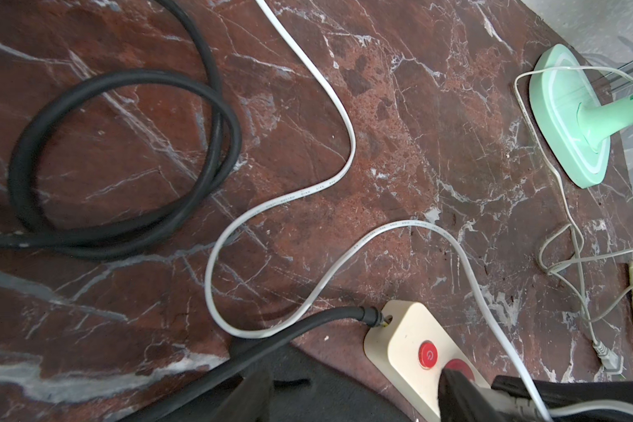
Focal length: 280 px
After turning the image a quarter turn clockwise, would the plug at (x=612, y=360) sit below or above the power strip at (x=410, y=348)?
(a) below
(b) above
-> a
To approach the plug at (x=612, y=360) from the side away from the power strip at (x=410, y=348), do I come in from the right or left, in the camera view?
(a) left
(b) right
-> b
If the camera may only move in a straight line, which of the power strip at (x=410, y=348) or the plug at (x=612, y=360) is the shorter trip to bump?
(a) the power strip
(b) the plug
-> a
